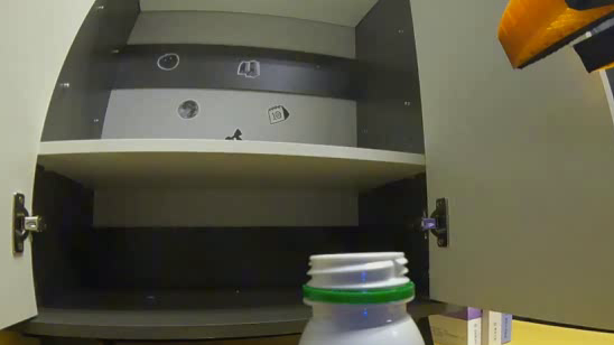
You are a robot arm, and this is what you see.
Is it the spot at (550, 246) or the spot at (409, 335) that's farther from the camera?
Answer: The spot at (550, 246)
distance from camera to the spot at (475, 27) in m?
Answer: 0.357 metres
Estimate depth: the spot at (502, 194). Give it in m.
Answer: 0.305 metres
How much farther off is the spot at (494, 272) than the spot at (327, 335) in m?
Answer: 0.199 metres
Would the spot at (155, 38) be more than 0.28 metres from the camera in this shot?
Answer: Yes
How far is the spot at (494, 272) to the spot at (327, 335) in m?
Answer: 0.271 metres
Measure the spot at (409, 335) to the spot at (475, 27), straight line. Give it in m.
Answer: 0.397 metres
